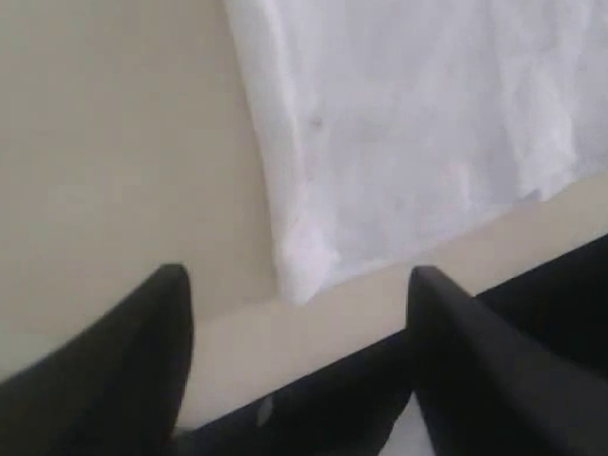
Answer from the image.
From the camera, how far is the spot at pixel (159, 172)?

approximately 17.2cm

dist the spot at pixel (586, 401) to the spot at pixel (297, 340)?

approximately 16.0cm

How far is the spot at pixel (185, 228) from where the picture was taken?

approximately 18.3cm

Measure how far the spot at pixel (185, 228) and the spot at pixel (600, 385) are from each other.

approximately 13.4cm

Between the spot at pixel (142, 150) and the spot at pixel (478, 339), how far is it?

approximately 11.6cm

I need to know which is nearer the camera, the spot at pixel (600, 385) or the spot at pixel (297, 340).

the spot at pixel (600, 385)

